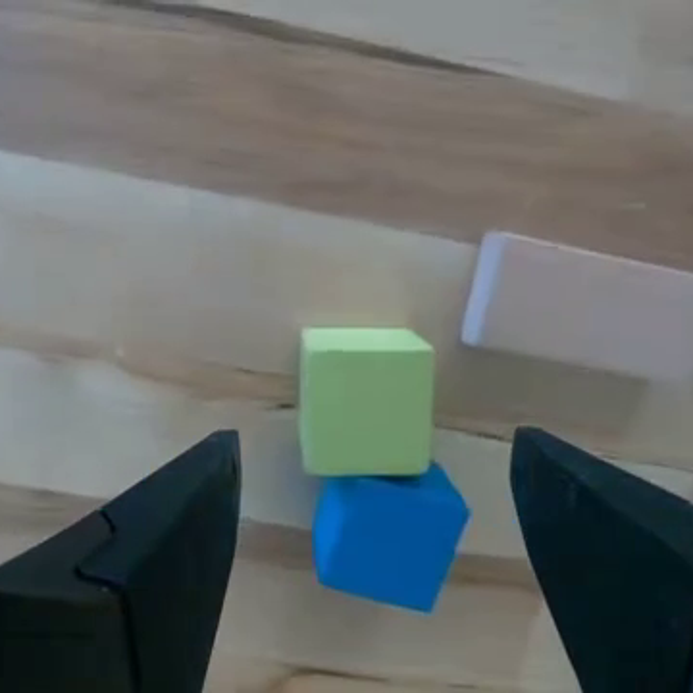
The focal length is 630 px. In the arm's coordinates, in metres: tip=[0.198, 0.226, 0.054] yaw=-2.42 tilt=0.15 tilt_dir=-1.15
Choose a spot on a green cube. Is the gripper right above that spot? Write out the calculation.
Green cube: at (366, 401)
Going straight down, the gripper lands at: (363, 399)
Gap right in the picture: about 0.001 m
Gap up in the picture: about 0.000 m
Picture right, in the arm's axes = (cos(yaw), sin(yaw)) = (cos(-2.42), sin(-2.42)) = (-0.751, -0.661)
Picture up, in the arm's axes = (-sin(yaw), cos(yaw)) = (0.661, -0.751)
Move = gap right * picture right + gap up * picture up = 0.001 * (-0.751, -0.661) + 0.000 * (0.661, -0.751) = (-0.001, -0.001) m
Target = tip + move = (0.198, 0.226) + (-0.001, -0.001) = (0.197, 0.225) m
Length of the move = sqrt((-0.001)^2 + (-0.001)^2) = 0.001 m
Lined up (within 0.02 m)? 0.001 < 0.02, so yes
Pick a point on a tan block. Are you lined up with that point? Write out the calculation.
Tan block: at (591, 305)
Going straight down, the gripper lands at: (363, 399)
Gap right in the picture: about 0.061 m
Gap up in the picture: about 0.018 m
Picture right, in the arm's axes = (cos(yaw), sin(yaw)) = (cos(-2.42), sin(-2.42)) = (-0.751, -0.661)
Picture up, in the arm's axes = (-sin(yaw), cos(yaw)) = (0.661, -0.751)
Move = gap right * picture right + gap up * picture up = 0.061 * (-0.751, -0.661) + 0.018 * (0.661, -0.751) = (-0.034, -0.054) m
Target = tip + move = (0.198, 0.226) + (-0.034, -0.054) = (0.164, 0.172) m
Length of the move = sqrt((-0.034)^2 + (-0.054)^2) = 0.064 m
Lined up (within 0.02 m)? 0.064 >= 0.02, so no
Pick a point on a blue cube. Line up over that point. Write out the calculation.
Blue cube: at (391, 534)
Going straight down, the gripper lands at: (363, 399)
Gap right in the picture: about 0.008 m
Gap up in the picture: about -0.032 m
Picture right, in the arm's axes = (cos(yaw), sin(yaw)) = (cos(-2.42), sin(-2.42)) = (-0.751, -0.661)
Picture up, in the arm's axes = (-sin(yaw), cos(yaw)) = (0.661, -0.751)
Move = gap right * picture right + gap up * picture up = 0.008 * (-0.751, -0.661) + (-0.032) * (0.661, -0.751) = (-0.027, 0.019) m
Target = tip + move = (0.198, 0.226) + (-0.027, 0.019) = (0.171, 0.245) m
Length of the move = sqrt((-0.027)^2 + 0.019^2) = 0.033 m
Lined up before moving (within 0.02 m)? 0.033 >= 0.02, so no
